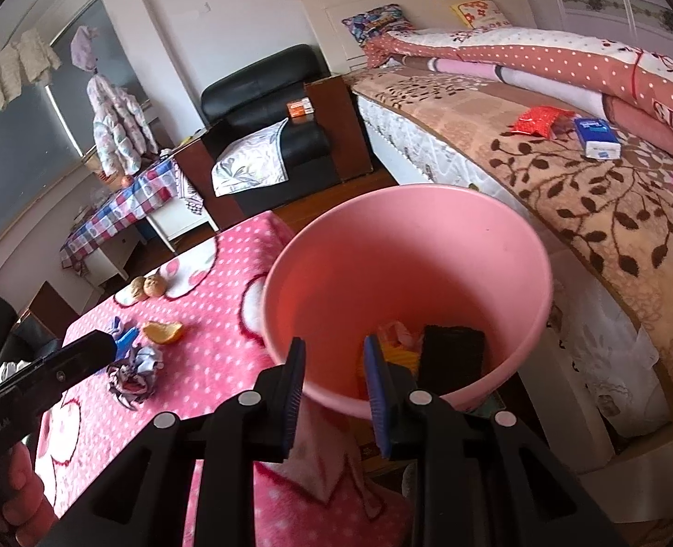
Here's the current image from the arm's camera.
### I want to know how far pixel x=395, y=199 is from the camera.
0.281 metres

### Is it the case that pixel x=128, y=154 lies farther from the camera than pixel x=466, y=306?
yes

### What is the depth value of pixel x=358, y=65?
1.446 metres

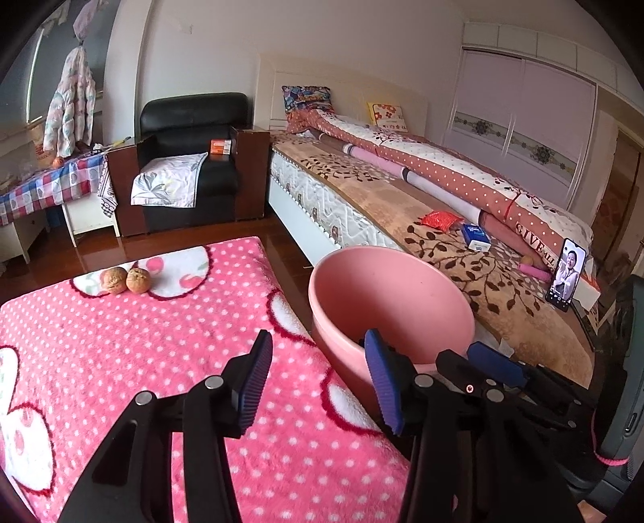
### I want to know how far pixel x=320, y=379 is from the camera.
0.221 metres

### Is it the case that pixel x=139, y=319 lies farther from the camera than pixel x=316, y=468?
yes

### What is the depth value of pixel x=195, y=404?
0.063 metres

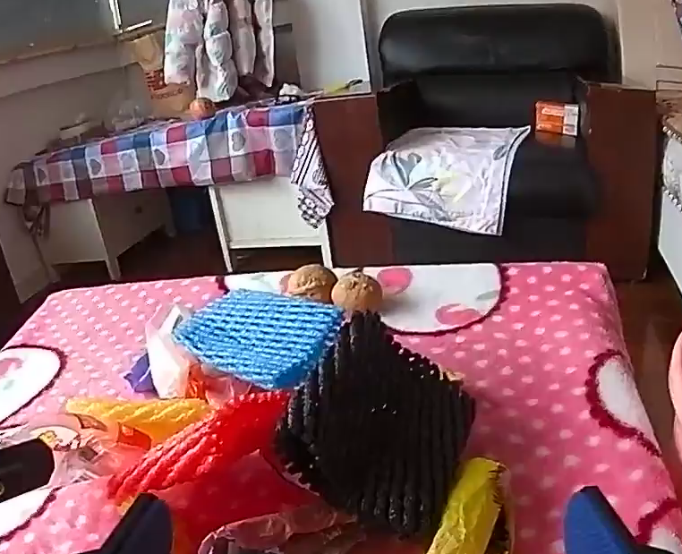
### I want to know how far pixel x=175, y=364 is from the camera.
0.309 metres

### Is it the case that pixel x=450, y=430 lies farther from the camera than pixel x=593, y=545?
yes

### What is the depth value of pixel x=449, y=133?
1.583 metres

